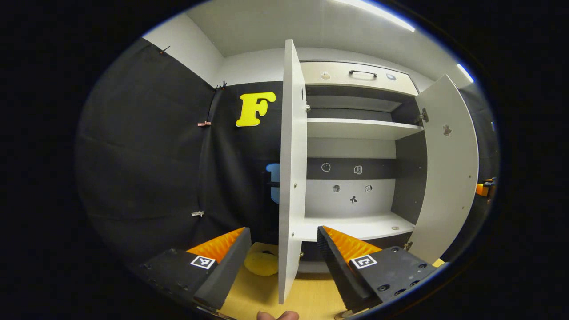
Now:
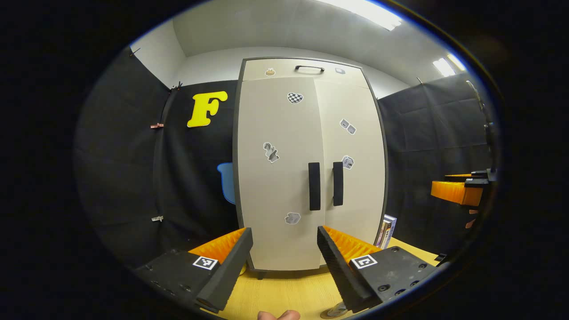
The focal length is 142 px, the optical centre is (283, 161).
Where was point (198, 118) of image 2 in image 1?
[247, 118]
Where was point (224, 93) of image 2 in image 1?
[272, 94]
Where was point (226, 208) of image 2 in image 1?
[271, 207]
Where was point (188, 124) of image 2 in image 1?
[237, 124]
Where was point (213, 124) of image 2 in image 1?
[263, 125]
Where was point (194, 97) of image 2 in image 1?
[242, 96]
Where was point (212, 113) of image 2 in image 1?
[261, 113]
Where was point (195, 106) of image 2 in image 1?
[243, 106]
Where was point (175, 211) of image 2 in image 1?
[217, 207]
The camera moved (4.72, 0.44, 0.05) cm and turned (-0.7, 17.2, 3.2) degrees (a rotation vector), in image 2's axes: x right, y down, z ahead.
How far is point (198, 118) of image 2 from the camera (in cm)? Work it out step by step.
In image 1: (247, 118)
Lens distortion: too large to triangulate
Depth by eye ≈ 85.6 cm
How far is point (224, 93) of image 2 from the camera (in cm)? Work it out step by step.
In image 1: (272, 94)
Lens distortion: too large to triangulate
Depth by eye ≈ 92.0 cm
